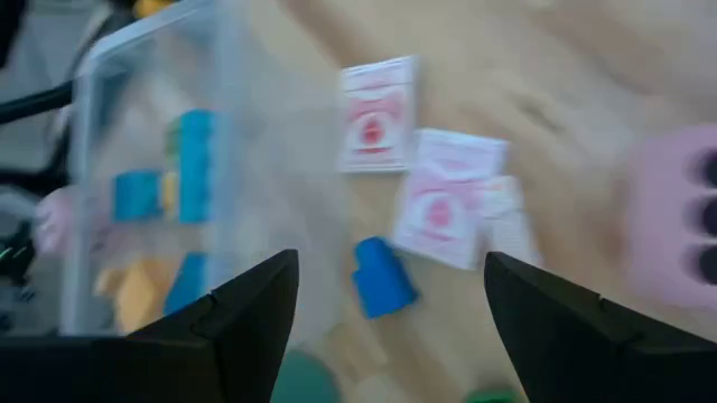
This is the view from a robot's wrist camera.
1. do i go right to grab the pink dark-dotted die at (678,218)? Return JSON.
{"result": true}
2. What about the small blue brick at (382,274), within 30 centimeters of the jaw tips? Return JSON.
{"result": true}
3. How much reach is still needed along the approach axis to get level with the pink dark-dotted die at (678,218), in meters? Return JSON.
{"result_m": 0.044}
